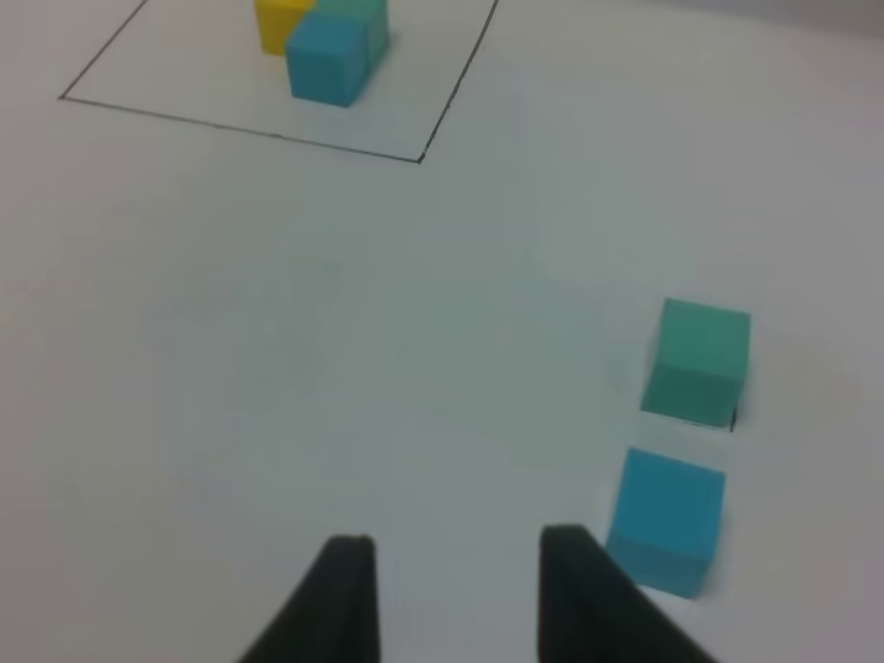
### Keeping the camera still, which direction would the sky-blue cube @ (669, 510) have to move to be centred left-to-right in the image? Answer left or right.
left

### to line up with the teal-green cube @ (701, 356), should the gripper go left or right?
right

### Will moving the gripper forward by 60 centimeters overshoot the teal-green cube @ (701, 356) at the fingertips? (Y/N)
Y

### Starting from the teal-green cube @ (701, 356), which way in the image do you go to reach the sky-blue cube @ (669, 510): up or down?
down

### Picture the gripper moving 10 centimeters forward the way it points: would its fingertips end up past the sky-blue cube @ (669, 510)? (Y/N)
N

